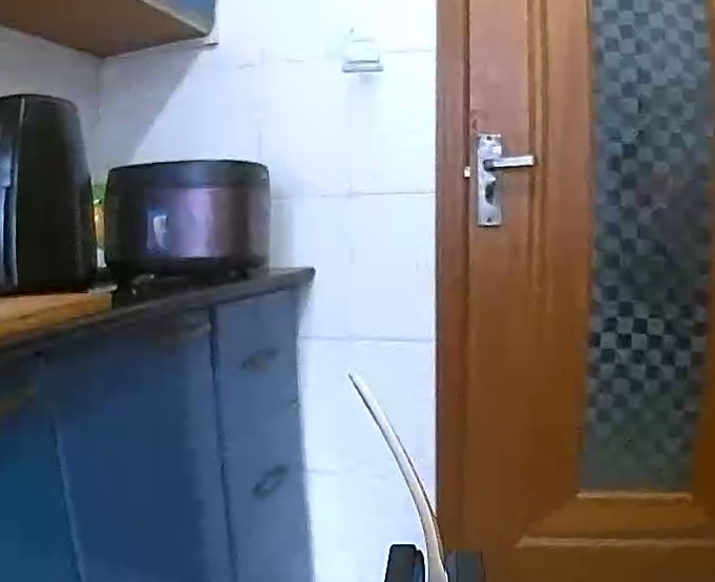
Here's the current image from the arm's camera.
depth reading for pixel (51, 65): 1.26 m
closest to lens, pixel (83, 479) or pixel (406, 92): pixel (83, 479)
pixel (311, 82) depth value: 1.32 m
